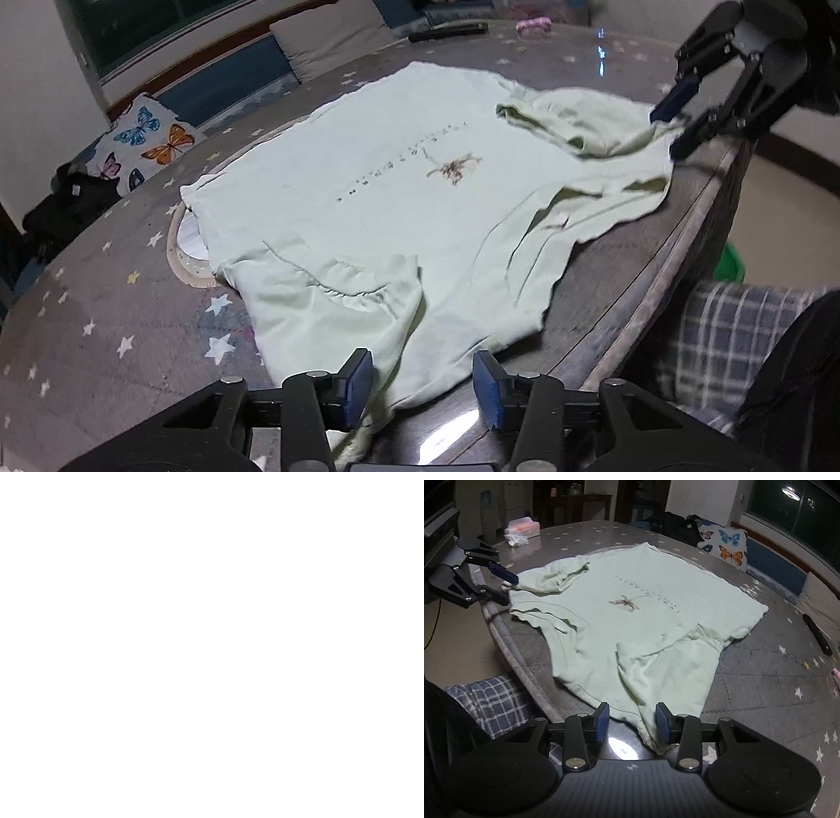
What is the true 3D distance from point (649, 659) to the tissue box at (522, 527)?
26.4 inches
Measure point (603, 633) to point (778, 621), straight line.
15.6 inches
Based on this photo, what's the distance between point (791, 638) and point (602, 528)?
29.3 inches
